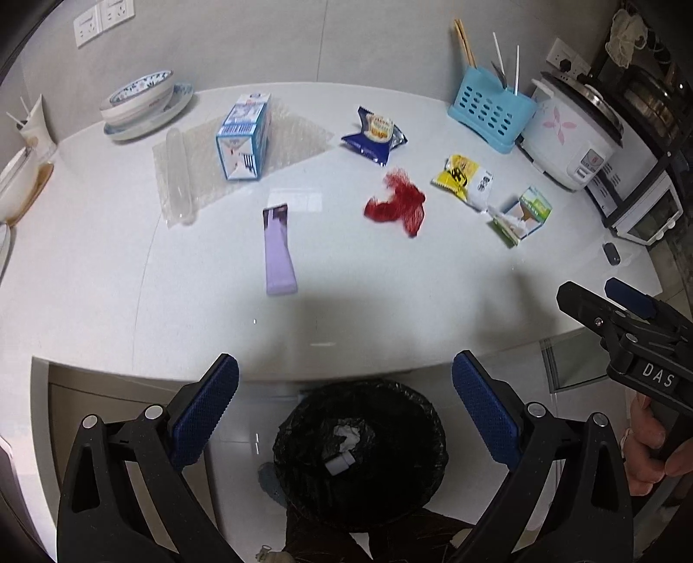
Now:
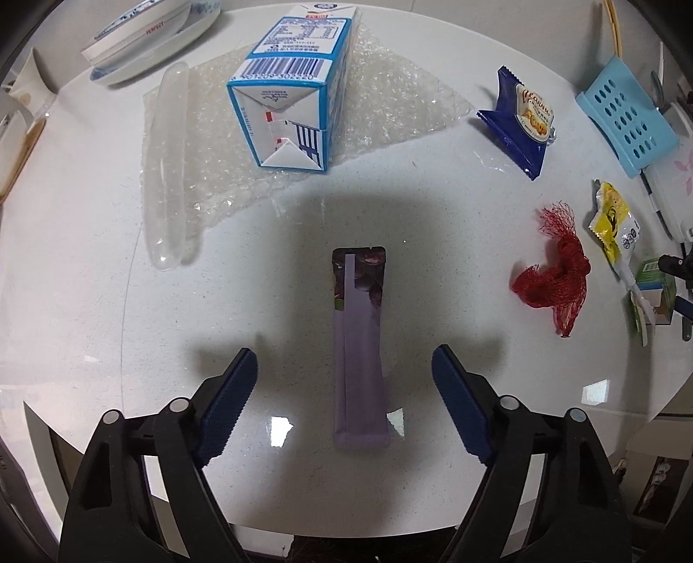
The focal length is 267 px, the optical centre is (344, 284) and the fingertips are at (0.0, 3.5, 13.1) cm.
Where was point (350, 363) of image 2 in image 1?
[272, 252]
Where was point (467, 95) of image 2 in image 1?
[339, 131]
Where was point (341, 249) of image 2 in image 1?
[267, 208]
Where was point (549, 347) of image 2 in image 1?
[401, 242]
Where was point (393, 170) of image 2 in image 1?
[293, 175]
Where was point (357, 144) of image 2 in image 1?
[275, 166]
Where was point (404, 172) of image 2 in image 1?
[299, 175]
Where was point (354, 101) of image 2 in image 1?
[273, 145]
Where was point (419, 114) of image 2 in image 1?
[308, 146]
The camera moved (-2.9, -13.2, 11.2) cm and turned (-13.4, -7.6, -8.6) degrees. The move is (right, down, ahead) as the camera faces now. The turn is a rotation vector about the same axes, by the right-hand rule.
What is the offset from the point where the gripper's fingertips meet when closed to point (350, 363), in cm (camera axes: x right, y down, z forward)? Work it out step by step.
Same point in image 1: (272, 252)
Lens distortion: small
With the camera's turn undone = (272, 252) rotated by (13.4, 7.6, 8.6) degrees = (316, 179)
Shift in y = 179 - 363 = -184 px
Pixels from centre = 179 - 284 = -105 px
Depth = (focal length * move down - pixels from centre * move ahead) / shift = (267 * (-13.2) - (-105) * 11.2) / (-184) = (-3524.4 - (-1176)) / (-184) = -2348.4 / (-184) = 12.8 cm
Right of the camera = (x - centre x) * depth / focal length = (350 - 344) * 12.8 / 267 = 0.3 cm
Down from the camera = (y - centre y) * depth / focal length = (363 - 284) * 12.8 / 267 = 3.8 cm
Offset = (right, down, depth) - fingertips = (0.3, 3.8, 12.8) - (0.0, 3.5, 13.1) = (0.3, 0.3, -0.3) cm
Between the fingers? yes
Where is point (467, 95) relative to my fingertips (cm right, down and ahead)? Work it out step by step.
Same point in image 1: (339, 131)
Lens distortion: too large to triangulate
Depth ≈ 17.5 cm
Right of the camera ≈ 11.0 cm
Down from the camera ≈ -16.9 cm
Offset = (right, down, depth) - fingertips = (11.0, -16.9, 17.5) - (0.0, 3.5, 13.1) = (11.0, -20.4, 4.4) cm
Between the fingers? no
